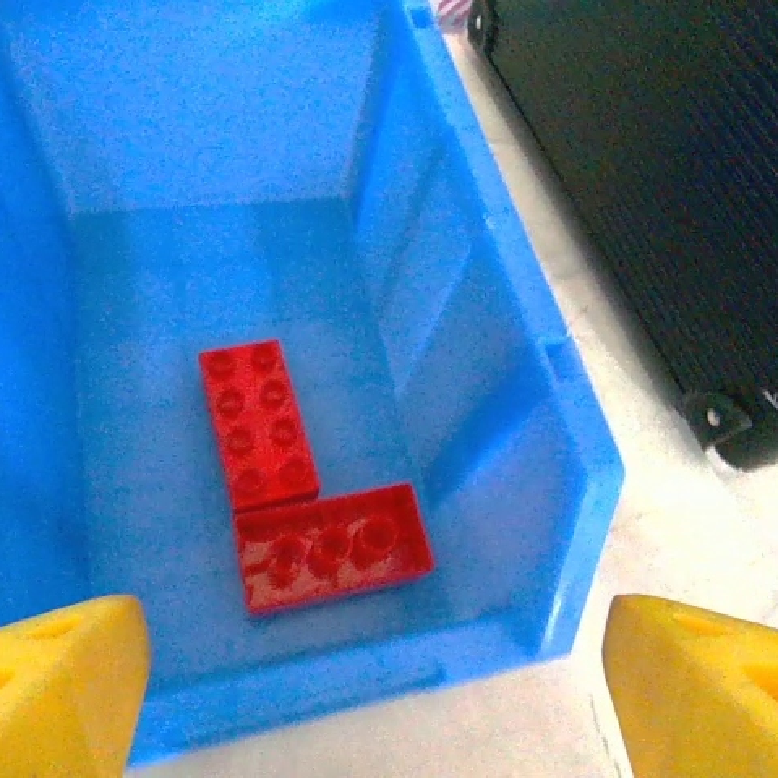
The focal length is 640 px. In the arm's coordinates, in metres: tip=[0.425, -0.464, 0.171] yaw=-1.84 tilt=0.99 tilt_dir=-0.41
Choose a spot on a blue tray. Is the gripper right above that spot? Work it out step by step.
Blue tray: at (496, 381)
Where the gripper would land: (304, 687)
Error right in the picture ≈ 0.048 m
Error up in the picture ≈ 0.078 m
Picture right, in the arm's axes = (cos(yaw), sin(yaw)) = (cos(-1.84), sin(-1.84)) = (-0.266, -0.964)
Picture up, in the arm's axes = (-sin(yaw), cos(yaw)) = (0.964, -0.266)
Move = error right × picture right + error up × picture up = 0.048 × (-0.266, -0.964) + 0.078 × (0.964, -0.266) = (0.062, -0.067) m
Target = tip + move = (0.425, -0.464) + (0.062, -0.067) = (0.487, -0.531) m
Length of the move = √(0.062² + (-0.067)²) = 0.091 m
Lined up (within 0.02 m)? 0.091 ≥ 0.02, so no
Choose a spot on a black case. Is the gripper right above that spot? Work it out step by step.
Black case: at (704, 195)
Where the gripper would land: (304, 687)
Error right in the picture ≈ 0.147 m
Error up in the picture ≈ 0.174 m
Picture right, in the arm's axes = (cos(yaw), sin(yaw)) = (cos(-1.84), sin(-1.84)) = (-0.266, -0.964)
Picture up, in the arm's axes = (-sin(yaw), cos(yaw)) = (0.964, -0.266)
Move = error right × picture right + error up × picture up = 0.147 × (-0.266, -0.964) + 0.174 × (0.964, -0.266) = (0.129, -0.188) m
Target = tip + move = (0.425, -0.464) + (0.129, -0.188) = (0.554, -0.652) m
Length of the move = √(0.129² + (-0.188)²) = 0.228 m
Lined up (within 0.02 m)? 0.228 ≥ 0.02, so no
